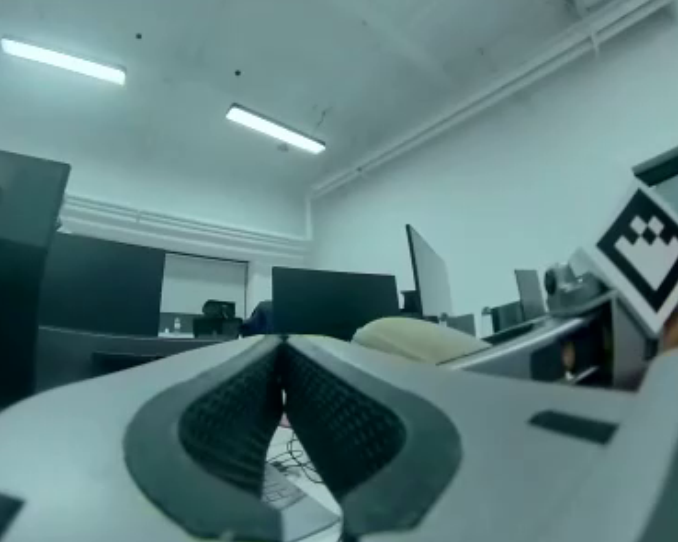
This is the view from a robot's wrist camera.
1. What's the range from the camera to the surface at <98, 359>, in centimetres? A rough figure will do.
36cm.
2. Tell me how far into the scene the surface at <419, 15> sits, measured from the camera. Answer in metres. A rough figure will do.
1.79m.
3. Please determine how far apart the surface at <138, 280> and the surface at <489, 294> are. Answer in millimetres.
2797mm.
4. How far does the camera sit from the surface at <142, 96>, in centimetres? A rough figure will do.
207cm.
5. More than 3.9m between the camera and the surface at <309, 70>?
No.
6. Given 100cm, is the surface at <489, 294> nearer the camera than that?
No.
